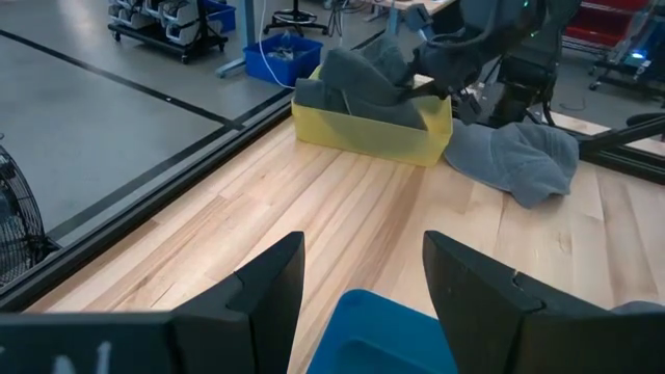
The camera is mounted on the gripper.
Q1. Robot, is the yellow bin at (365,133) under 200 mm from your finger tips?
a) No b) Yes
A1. a

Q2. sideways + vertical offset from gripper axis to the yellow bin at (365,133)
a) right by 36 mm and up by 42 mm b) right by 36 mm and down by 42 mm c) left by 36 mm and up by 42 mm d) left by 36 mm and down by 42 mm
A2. b

